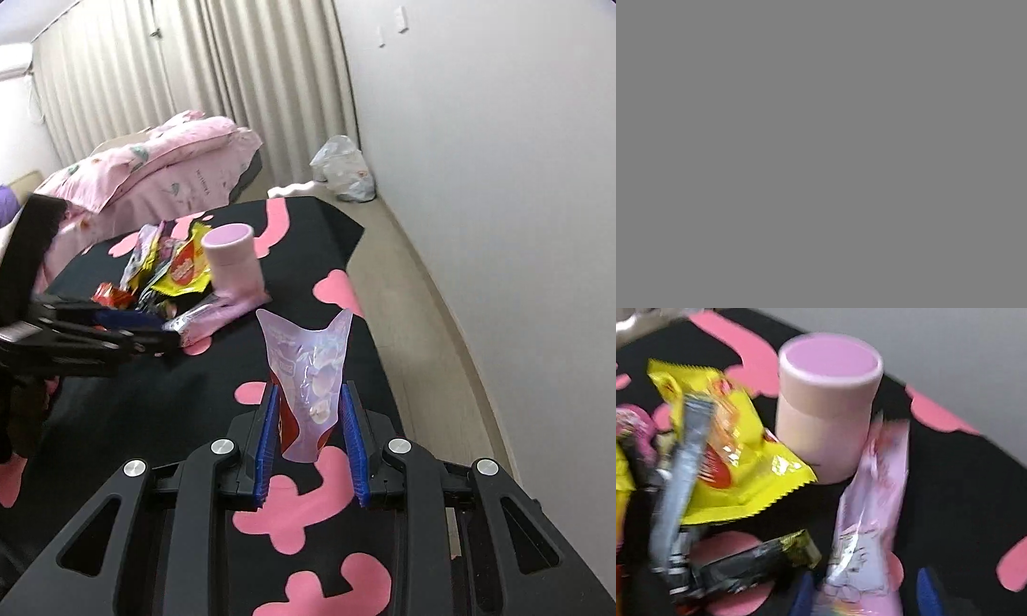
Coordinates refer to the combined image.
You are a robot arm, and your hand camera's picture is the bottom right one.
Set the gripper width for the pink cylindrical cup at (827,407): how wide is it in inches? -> About 1.9 inches
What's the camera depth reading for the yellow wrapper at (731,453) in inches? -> About 6.1 inches
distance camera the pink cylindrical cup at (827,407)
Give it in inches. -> About 5.1 inches
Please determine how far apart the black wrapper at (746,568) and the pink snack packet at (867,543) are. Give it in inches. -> About 2.0 inches
